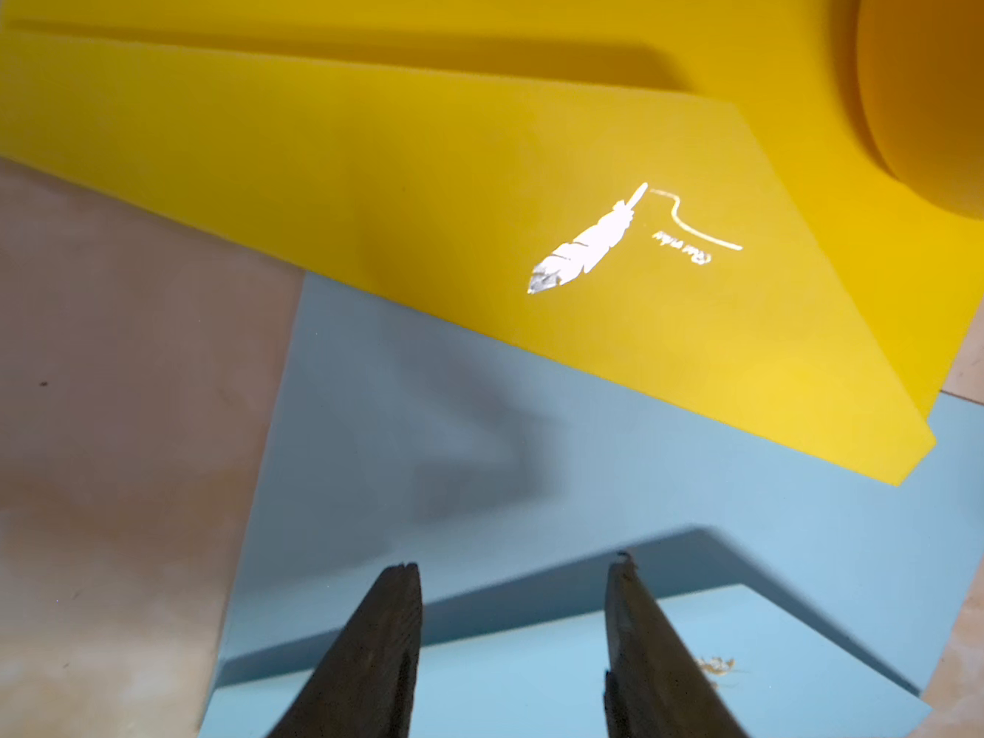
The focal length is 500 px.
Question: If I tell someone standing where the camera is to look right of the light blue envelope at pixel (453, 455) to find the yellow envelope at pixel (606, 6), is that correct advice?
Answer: Yes

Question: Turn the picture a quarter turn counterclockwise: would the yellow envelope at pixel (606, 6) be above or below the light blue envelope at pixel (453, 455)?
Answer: Above

